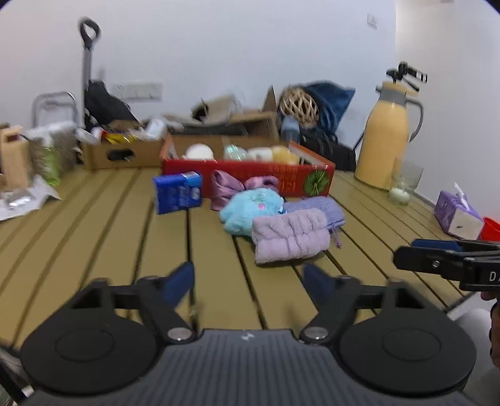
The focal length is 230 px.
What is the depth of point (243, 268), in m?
0.261
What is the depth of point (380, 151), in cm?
55.2
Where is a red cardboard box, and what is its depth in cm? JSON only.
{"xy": [250, 170], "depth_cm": 39.4}
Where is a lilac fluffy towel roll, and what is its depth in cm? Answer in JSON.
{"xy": [291, 236], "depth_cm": 25.8}
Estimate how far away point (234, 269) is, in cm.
25.0
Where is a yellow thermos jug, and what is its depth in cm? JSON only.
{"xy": [384, 141], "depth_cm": 53.6}
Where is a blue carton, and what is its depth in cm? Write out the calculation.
Position in the image: (178, 192)
Opposite edges: (176, 174), (181, 210)
Size in pixels = sqrt((181 - 176)^2 + (210 - 174)^2) = 36 px
Physical size ≈ 5.6 cm
Distance from the camera = focal length * physical size / size in pixels = 230 * 5.6 / 36 = 35.8 cm
